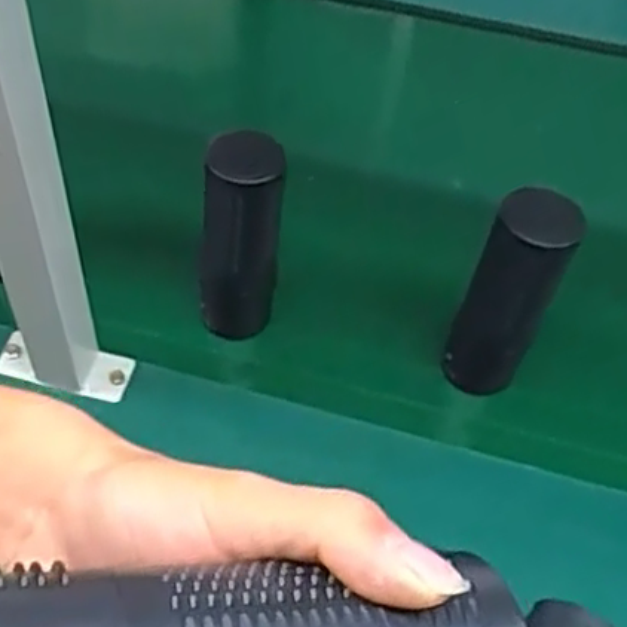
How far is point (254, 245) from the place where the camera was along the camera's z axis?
64.1cm

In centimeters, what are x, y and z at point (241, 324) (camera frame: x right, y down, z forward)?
(-5.7, 0.9, 71.2)

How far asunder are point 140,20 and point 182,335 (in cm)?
55.0

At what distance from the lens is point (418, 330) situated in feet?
2.37

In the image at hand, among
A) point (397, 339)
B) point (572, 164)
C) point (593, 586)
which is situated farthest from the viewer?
point (572, 164)

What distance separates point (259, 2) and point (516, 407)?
0.60m

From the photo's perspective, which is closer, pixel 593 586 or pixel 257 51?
pixel 593 586

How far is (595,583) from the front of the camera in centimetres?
63.3

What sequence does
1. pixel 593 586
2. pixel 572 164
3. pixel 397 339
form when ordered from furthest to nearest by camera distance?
pixel 572 164, pixel 397 339, pixel 593 586

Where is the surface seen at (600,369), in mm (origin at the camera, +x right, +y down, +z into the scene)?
(224, 44, 741)

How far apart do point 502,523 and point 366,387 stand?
0.482 ft

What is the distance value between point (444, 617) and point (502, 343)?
44.6 centimetres

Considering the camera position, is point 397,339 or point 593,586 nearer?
point 593,586

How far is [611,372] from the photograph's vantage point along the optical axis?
2.433ft

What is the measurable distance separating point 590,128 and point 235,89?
0.45m

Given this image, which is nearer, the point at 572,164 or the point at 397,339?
the point at 397,339

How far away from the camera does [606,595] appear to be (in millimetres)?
632

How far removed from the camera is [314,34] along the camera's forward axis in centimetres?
109.2

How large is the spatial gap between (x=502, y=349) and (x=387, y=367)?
102 mm

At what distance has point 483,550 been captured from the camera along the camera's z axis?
2.091 feet

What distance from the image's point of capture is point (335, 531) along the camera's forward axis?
0.711 ft

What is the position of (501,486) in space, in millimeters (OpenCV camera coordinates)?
(129, 121, 646)

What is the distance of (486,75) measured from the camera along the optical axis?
1.07 m
